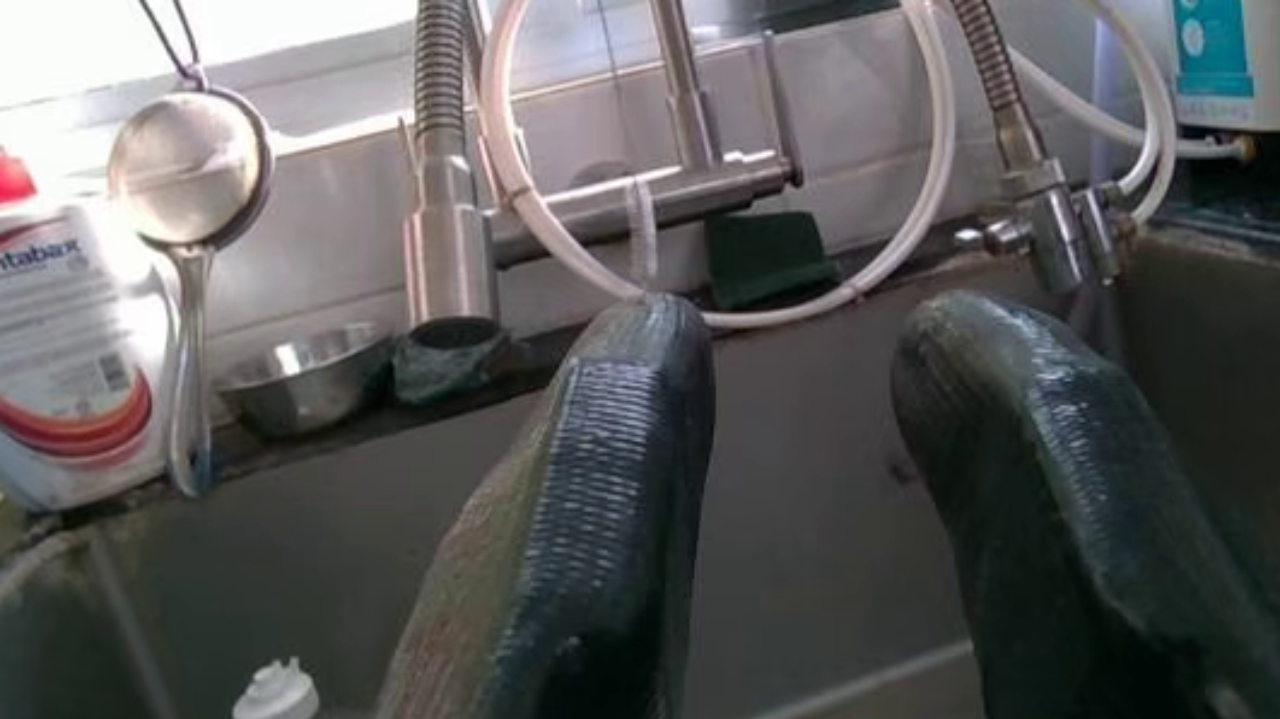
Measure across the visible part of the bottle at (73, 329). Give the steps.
True span ≈ 13.5 cm
Edge pixels: (73, 199), (73, 505)
Apparent span = 505 - 199 = 306 px
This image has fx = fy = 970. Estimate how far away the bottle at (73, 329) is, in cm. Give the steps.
Depth = focal length × true span / apparent span = 970 × 13.5 / 306 = 42.8 cm
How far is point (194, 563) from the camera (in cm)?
44.1
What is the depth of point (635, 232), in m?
0.451
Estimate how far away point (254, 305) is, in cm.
48.9
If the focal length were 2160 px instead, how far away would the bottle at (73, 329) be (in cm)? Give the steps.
Depth = focal length × true span / apparent span = 2160 × 13.5 / 306 = 95.3 cm
